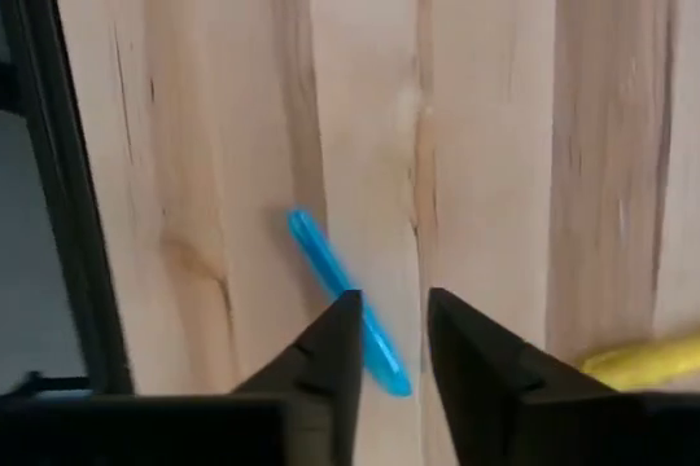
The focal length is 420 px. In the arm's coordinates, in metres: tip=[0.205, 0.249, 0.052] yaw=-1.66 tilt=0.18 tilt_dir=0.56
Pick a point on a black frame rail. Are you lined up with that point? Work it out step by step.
Black frame rail: at (58, 194)
Spot straight below the gripper: (401, 245)
Offset right in the picture ~ -0.141 m
Offset up in the picture ~ 0.019 m
Picture right, in the arm's axes = (cos(yaw), sin(yaw)) = (cos(-1.66), sin(-1.66)) = (-0.089, -0.996)
Picture up, in the arm's axes = (-sin(yaw), cos(yaw)) = (0.996, -0.089)
Move = offset right * picture right + offset up * picture up = -0.141 * (-0.089, -0.996) + 0.019 * (0.996, -0.089) = (0.031, 0.139) m
New position = tip + move = (0.205, 0.249) + (0.031, 0.139) = (0.236, 0.388) m
Length of the move = sqrt(0.031**2 + 0.139**2) = 0.142 m
Lined up (within 0.02 m)? 0.142 >= 0.02, so no
